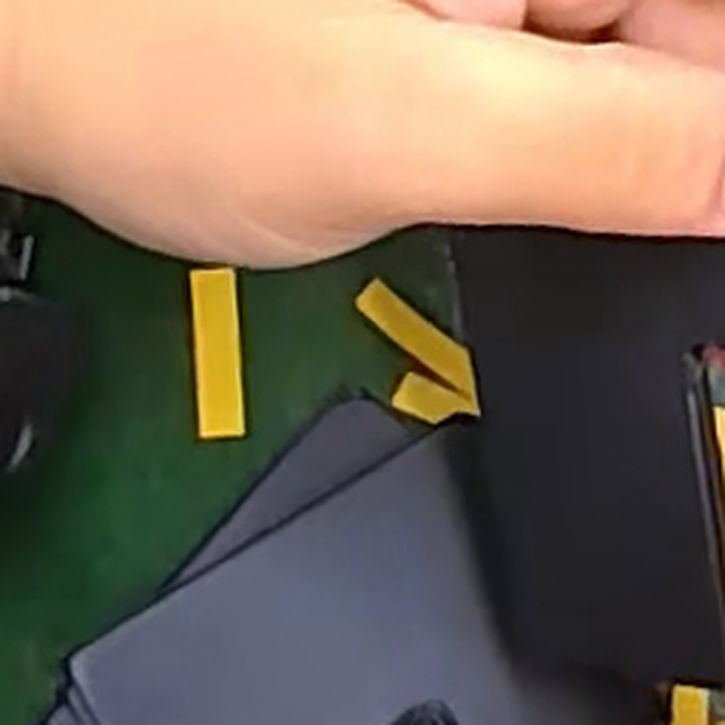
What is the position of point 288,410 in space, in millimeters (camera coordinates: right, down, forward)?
(-13, 8, 286)

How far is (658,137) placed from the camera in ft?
0.572

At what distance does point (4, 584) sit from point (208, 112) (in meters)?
0.127

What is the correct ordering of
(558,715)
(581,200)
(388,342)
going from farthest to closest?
(388,342) → (558,715) → (581,200)

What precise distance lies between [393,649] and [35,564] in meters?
0.061

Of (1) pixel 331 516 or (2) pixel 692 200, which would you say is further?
(1) pixel 331 516

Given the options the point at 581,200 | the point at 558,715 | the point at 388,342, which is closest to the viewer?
the point at 581,200

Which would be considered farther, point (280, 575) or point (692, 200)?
point (280, 575)

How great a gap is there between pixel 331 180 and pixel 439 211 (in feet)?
0.041

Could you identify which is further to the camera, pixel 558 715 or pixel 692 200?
pixel 558 715

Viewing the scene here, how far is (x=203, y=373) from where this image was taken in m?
0.286

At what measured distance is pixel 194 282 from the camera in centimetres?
28.9

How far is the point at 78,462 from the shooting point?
0.924 ft

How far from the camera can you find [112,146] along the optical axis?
18.2 centimetres

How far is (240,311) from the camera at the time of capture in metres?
0.288

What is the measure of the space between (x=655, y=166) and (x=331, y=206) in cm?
3.5

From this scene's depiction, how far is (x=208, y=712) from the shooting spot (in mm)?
258

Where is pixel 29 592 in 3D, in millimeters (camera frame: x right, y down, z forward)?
(-54, 37, 276)

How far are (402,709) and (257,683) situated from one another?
2.3 centimetres

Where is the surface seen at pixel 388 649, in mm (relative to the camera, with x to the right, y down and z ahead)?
(4, 45, 262)

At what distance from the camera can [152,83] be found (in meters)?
0.177

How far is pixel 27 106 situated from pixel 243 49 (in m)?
0.032

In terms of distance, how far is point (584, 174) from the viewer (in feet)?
0.571
